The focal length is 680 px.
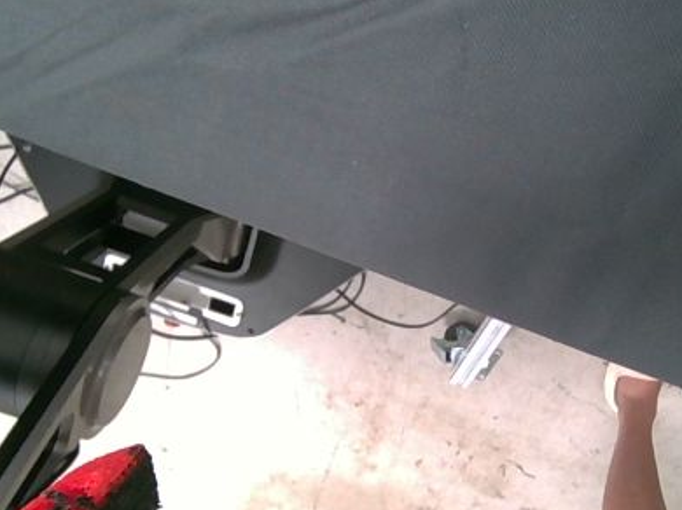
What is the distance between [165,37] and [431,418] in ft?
4.926

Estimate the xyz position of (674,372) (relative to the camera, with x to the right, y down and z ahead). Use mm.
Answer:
(123, 43, 234)

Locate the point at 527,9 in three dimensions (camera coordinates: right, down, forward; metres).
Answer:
(0.050, -0.066, 0.181)

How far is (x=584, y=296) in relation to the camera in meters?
0.225

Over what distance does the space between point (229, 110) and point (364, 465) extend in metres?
1.666

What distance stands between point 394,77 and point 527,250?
0.232 ft

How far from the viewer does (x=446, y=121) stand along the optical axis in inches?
8.03

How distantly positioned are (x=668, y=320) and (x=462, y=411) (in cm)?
140.8

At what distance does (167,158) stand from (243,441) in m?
1.664

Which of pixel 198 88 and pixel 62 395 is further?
pixel 62 395

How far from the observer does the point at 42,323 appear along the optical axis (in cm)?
51.6

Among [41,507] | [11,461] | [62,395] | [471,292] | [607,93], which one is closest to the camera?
[41,507]

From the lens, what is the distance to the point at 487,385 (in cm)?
151.2

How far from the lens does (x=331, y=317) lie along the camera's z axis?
1486mm

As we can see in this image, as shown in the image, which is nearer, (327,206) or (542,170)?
(542,170)

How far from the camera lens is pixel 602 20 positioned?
0.583 feet

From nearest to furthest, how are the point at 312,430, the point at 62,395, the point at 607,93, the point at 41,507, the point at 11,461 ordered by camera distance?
the point at 41,507 → the point at 607,93 → the point at 11,461 → the point at 62,395 → the point at 312,430

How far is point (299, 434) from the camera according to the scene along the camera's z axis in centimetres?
174.3

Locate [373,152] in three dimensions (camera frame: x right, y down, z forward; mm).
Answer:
(11, -32, 216)

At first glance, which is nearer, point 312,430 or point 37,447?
point 37,447

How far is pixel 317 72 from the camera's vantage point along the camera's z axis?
8.10 inches

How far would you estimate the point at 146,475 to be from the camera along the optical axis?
0.093 meters

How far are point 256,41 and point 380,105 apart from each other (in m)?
0.040
